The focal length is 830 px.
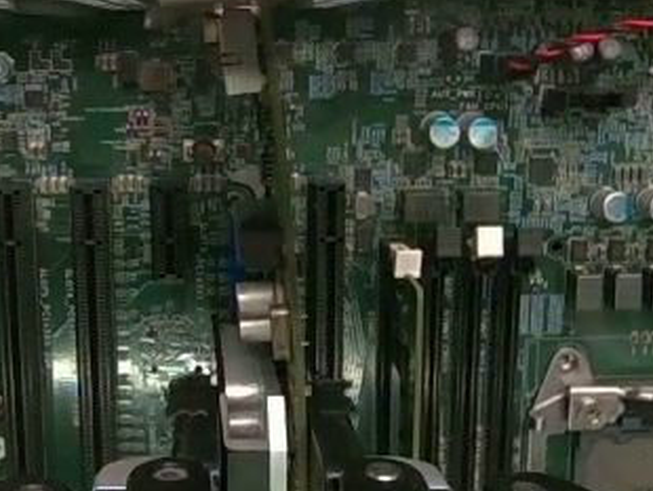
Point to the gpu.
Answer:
[262, 462]

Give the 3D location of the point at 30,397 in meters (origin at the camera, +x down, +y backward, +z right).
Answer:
(0.041, -0.221, -0.080)

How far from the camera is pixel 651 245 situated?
0.234 metres

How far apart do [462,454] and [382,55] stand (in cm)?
11.1

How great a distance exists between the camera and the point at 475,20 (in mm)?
213

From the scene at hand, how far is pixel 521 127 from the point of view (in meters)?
0.222

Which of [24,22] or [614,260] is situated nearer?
[24,22]

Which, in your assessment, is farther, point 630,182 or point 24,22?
point 630,182

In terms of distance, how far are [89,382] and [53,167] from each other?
0.059 meters

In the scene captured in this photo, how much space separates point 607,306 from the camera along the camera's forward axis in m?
0.235

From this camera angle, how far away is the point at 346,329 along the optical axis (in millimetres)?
229

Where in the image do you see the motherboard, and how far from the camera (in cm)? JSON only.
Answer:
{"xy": [607, 146], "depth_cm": 22.6}

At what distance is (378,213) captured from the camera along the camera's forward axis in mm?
223

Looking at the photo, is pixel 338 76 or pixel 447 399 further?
pixel 447 399

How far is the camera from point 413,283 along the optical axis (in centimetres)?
20.2

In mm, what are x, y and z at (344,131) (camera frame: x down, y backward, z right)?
(-30, -216, 4)

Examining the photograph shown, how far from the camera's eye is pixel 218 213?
21.7cm

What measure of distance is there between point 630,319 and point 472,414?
0.050 metres

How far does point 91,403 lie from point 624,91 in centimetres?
16.3
